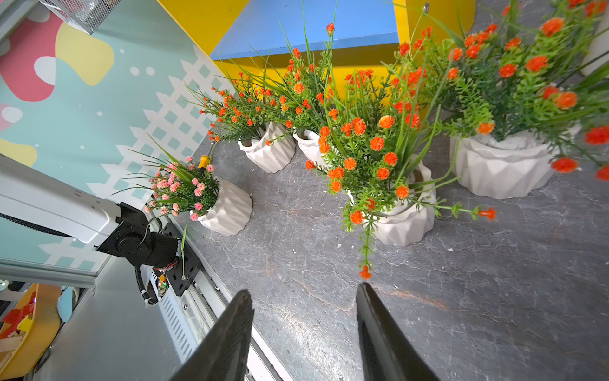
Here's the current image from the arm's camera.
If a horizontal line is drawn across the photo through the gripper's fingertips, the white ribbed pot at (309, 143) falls above it.
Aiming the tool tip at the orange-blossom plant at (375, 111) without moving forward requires 7 cm to the right and 6 cm up.
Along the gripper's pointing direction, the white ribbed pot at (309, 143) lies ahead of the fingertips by 24 cm.
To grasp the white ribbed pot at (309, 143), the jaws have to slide right.
